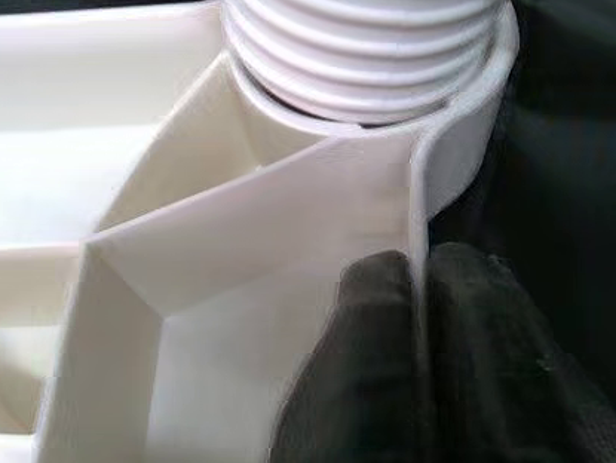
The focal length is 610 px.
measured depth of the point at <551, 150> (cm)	15
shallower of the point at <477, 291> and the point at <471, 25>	point at <477, 291>
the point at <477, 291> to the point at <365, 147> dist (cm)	5
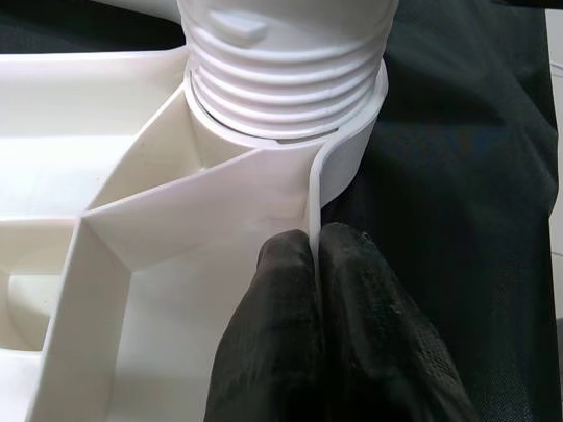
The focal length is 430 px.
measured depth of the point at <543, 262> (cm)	14
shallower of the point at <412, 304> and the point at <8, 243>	point at <412, 304>
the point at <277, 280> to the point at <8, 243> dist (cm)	12
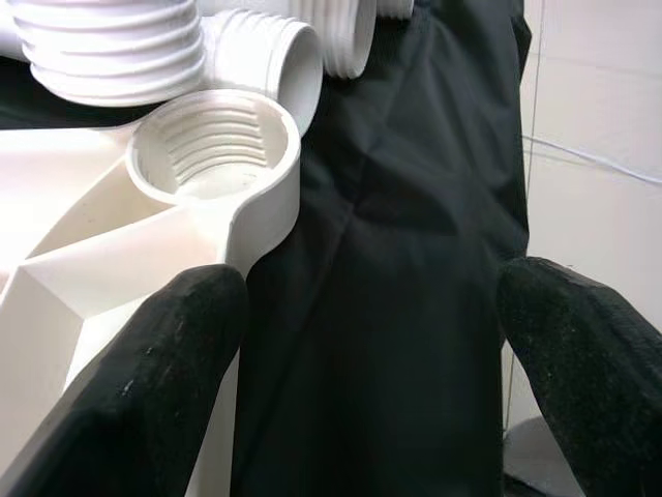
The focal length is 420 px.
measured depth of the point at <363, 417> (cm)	13
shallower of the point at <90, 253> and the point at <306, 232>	point at <90, 253>
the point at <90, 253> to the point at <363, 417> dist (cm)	10
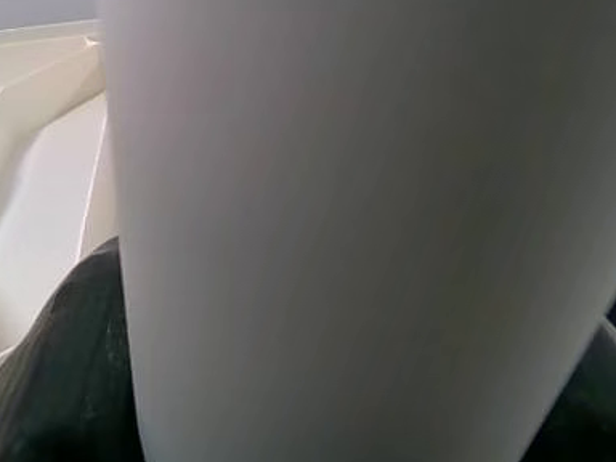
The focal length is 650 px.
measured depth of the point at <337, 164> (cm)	5
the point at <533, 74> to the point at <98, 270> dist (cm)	5
